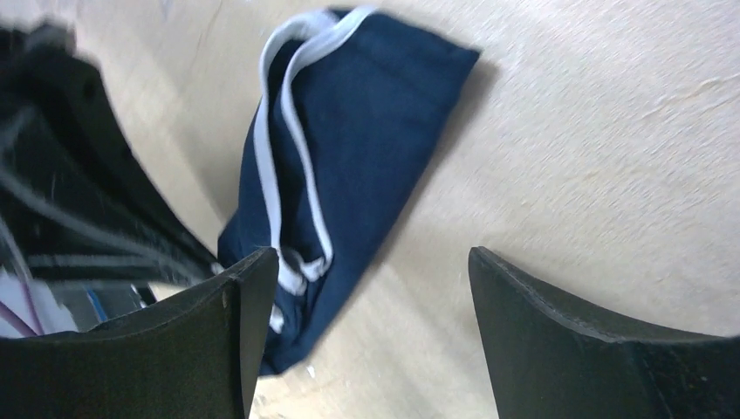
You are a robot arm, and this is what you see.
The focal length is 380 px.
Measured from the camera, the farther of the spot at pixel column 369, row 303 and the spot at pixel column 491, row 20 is the spot at pixel column 369, row 303.
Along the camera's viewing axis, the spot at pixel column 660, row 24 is 116 millimeters out.
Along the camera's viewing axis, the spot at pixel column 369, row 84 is 156 millimeters out.
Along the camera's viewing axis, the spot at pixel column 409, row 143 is 151 millimeters out.
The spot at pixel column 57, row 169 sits 133 millimeters from the camera.
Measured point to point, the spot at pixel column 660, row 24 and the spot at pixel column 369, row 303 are 152 millimeters apart.
